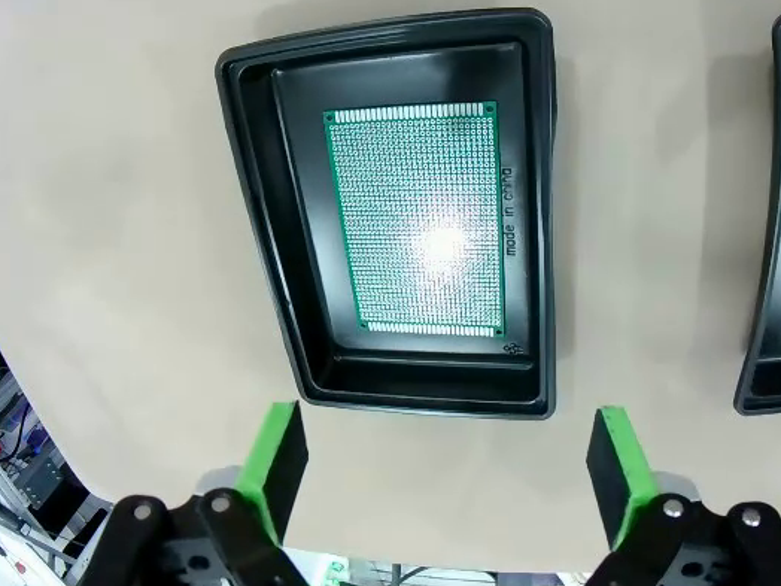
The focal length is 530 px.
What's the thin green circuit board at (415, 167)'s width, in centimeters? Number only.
7.8
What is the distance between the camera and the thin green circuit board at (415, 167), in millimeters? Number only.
240
